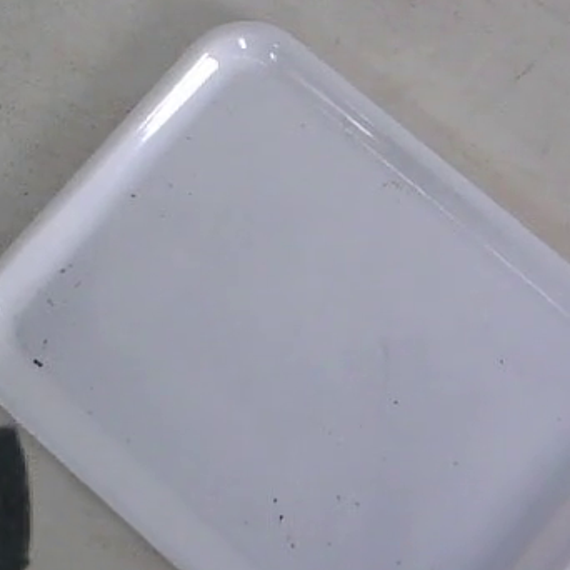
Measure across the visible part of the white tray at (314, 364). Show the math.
True size: about 19.4 cm
Edge pixels: (171, 558), (478, 190)
Size in the image = sqrt((478 - 171)^2 + (558 - 190)^2) = 479 px
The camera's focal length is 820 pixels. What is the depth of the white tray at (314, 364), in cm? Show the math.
Distance = focal length * true size / size in the image = 820 * 19.4 / 479 = 33.2 cm
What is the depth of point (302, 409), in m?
0.340
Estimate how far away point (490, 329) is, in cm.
34.0
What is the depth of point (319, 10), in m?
0.357
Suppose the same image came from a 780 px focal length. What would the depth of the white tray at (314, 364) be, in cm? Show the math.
Distance = focal length * true size / size in the image = 780 * 19.4 / 479 = 31.6 cm
